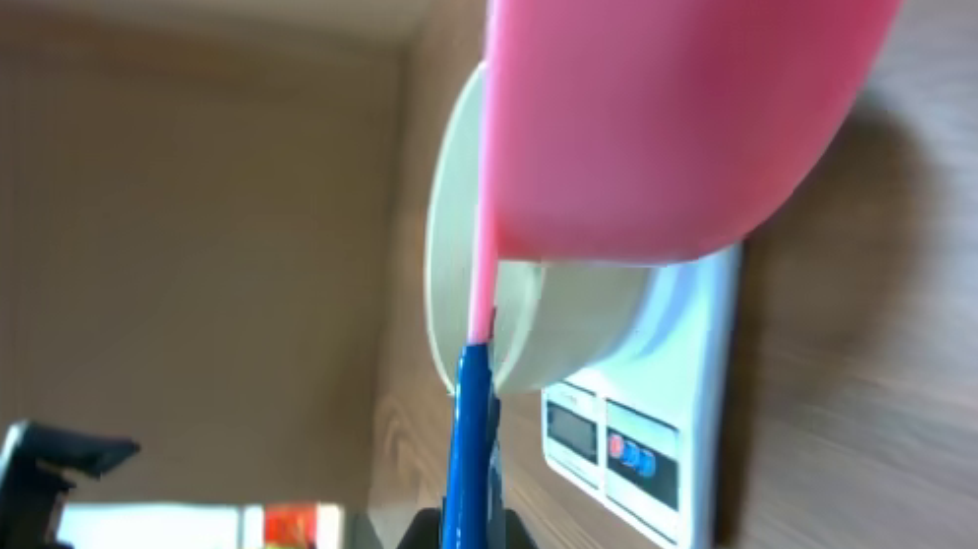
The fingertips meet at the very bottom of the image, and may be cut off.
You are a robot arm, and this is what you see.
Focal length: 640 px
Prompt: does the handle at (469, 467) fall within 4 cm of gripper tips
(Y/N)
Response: Y.

